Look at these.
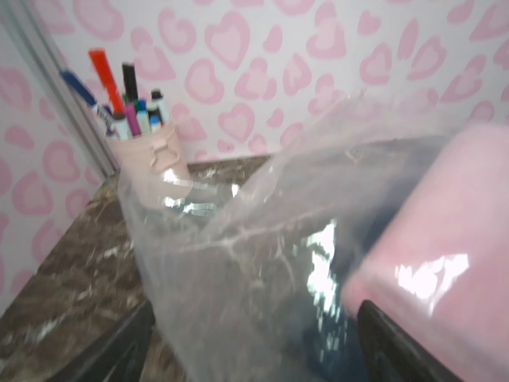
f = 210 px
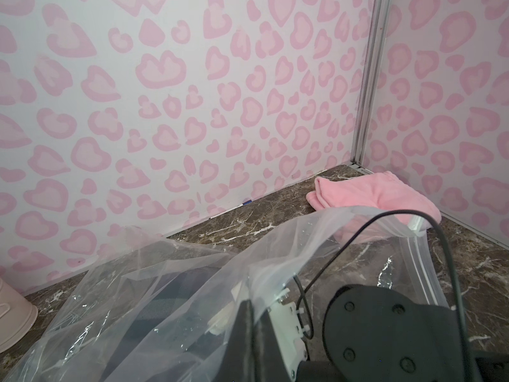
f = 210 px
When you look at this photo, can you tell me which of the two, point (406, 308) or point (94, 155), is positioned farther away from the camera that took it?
point (94, 155)
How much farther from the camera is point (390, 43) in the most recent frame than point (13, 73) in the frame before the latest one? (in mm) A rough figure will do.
295 millimeters
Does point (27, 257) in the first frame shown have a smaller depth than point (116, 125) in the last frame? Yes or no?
yes
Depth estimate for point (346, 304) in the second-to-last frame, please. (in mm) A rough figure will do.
124 millimeters
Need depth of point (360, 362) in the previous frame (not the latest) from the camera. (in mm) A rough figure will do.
159 millimeters
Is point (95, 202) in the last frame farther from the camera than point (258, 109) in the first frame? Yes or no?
yes
